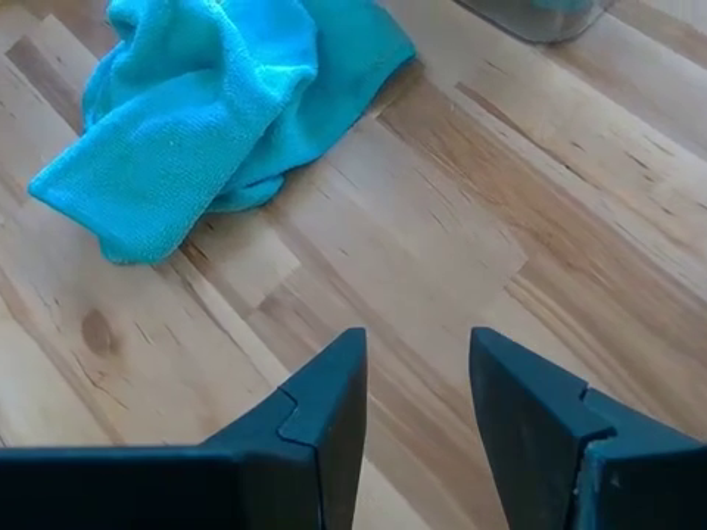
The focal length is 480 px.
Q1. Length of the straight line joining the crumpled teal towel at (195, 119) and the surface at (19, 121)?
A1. It comes to 17.6 cm.

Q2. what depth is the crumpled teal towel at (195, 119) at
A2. Estimated at 24.5 cm.

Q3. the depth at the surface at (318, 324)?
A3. The surface at (318, 324) sits about 25.3 cm away.

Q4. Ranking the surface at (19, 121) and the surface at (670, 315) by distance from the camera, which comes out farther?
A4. It would be the surface at (19, 121).

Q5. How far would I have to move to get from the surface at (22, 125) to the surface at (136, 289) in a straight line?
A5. My estimate is 15.6 cm.

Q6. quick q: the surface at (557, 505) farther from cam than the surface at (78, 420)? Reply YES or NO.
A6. NO

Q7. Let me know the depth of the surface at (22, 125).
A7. About 33.5 cm.

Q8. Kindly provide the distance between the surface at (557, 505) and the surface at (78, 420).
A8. Somewhere around 27.5 cm.

